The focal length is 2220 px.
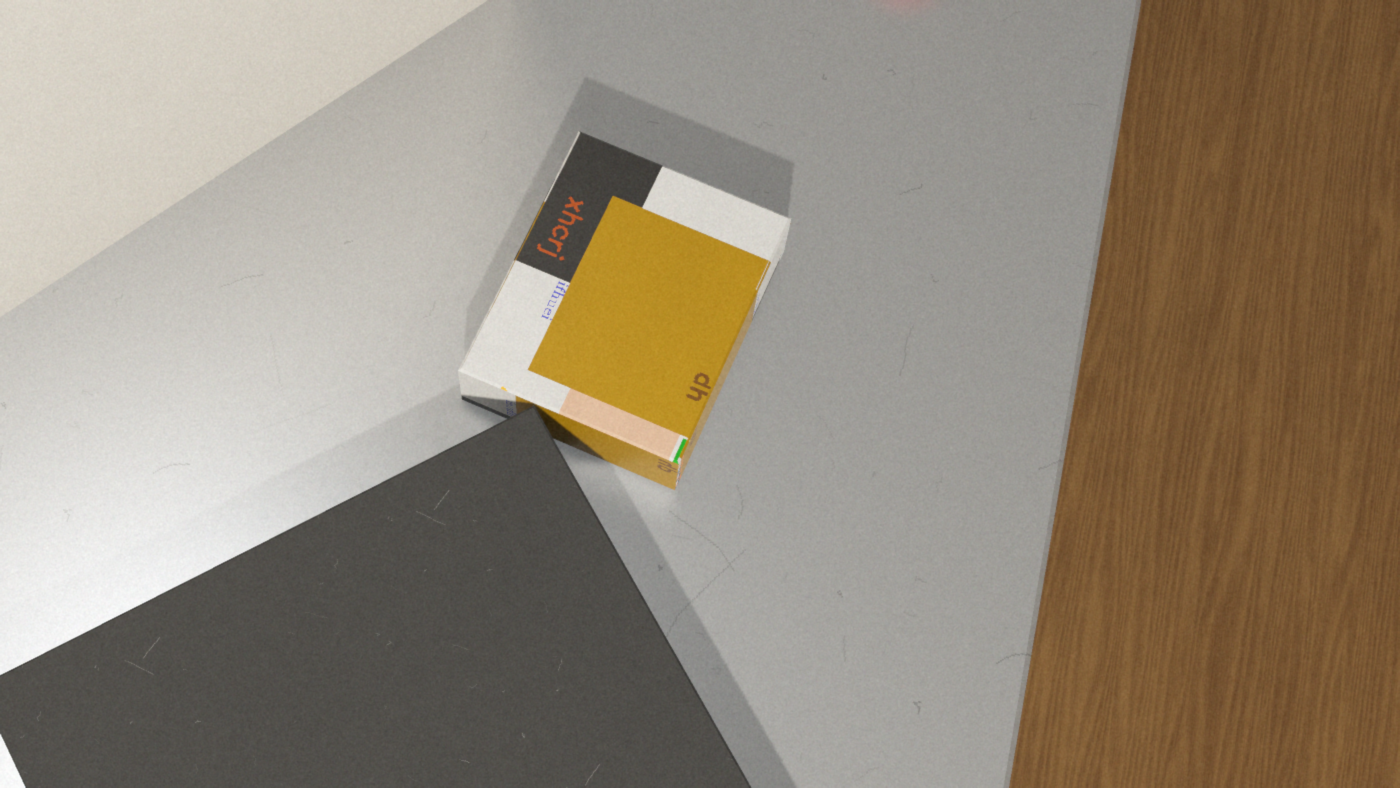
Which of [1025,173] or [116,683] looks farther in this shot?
[1025,173]

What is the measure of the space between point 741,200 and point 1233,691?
106.2 centimetres

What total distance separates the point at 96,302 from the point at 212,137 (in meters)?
0.066

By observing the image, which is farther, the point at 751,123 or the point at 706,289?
the point at 751,123

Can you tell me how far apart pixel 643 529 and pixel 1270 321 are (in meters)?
1.169

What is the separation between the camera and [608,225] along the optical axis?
70.9cm

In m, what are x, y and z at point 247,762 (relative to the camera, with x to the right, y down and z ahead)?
(-0.131, 0.107, 0.643)

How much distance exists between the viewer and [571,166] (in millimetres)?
715

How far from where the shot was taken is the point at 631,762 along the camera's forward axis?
0.649 m

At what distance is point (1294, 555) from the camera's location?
1702mm

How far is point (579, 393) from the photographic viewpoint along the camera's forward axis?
0.688m

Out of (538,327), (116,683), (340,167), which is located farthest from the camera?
(340,167)

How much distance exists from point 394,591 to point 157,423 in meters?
0.105

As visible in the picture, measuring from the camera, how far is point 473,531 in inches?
26.40

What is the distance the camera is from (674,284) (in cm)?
70.3

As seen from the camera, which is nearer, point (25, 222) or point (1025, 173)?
point (25, 222)

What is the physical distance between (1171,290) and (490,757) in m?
1.222

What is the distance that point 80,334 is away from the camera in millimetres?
716

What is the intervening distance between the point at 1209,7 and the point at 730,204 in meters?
1.253

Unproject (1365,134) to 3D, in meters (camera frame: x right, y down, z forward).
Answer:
(0.548, -0.214, 1.831)

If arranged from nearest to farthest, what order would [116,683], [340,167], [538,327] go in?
1. [116,683]
2. [538,327]
3. [340,167]

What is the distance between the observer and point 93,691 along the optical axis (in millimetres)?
648

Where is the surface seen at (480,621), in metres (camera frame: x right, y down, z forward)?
(-0.065, 0.068, 0.661)
